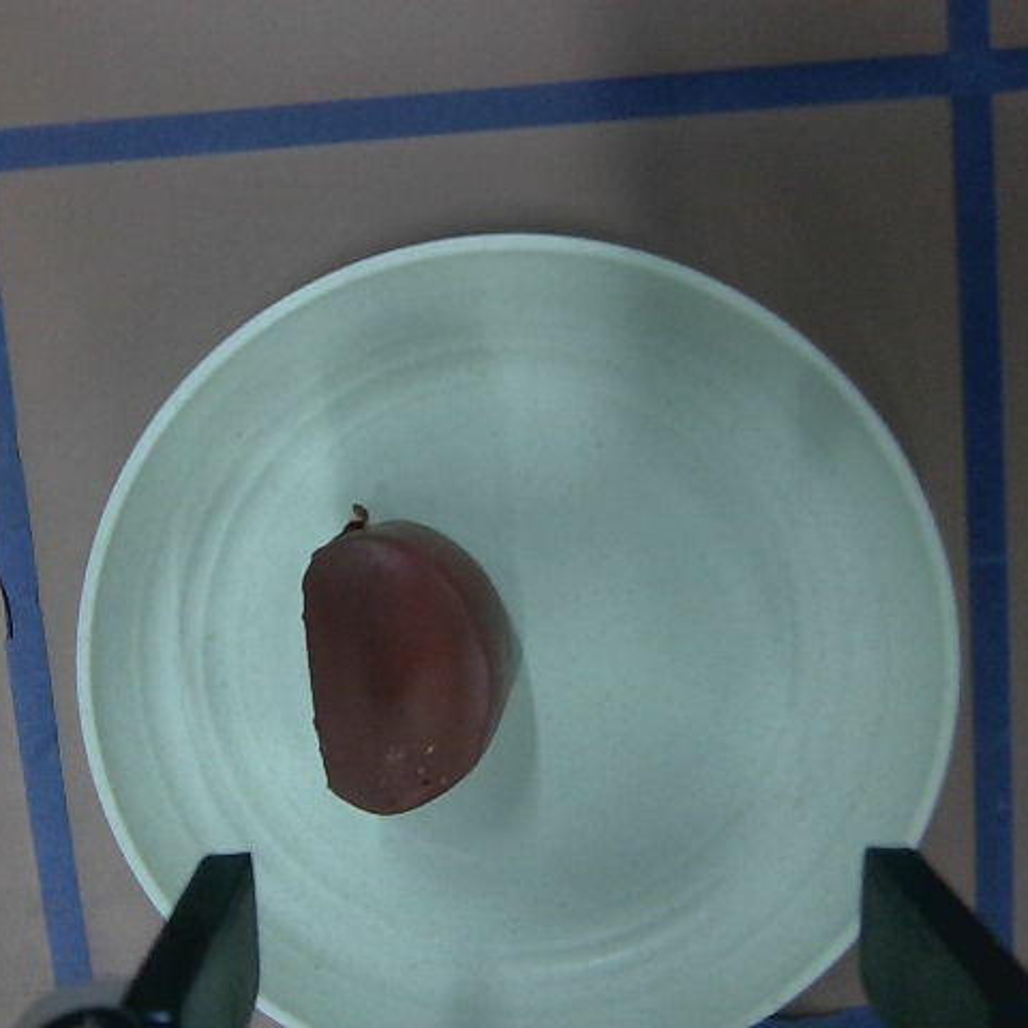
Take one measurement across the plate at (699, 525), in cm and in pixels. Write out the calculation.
Actual size ≈ 19.6 cm
Edges: (80, 631), (956, 631)
Size in pixels = 956 − 80 = 876 px
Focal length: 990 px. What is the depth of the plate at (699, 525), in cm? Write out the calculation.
Depth = focal length × actual size ÷ size in pixels = 990 × 19.6 ÷ 876 = 22.2 cm
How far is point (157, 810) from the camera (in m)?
0.235
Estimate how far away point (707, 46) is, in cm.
23.1
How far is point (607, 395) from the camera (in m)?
0.237
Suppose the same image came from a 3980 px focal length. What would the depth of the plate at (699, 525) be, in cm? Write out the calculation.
Depth = focal length × actual size ÷ size in pixels = 3980 × 19.6 ÷ 876 = 89.1 cm
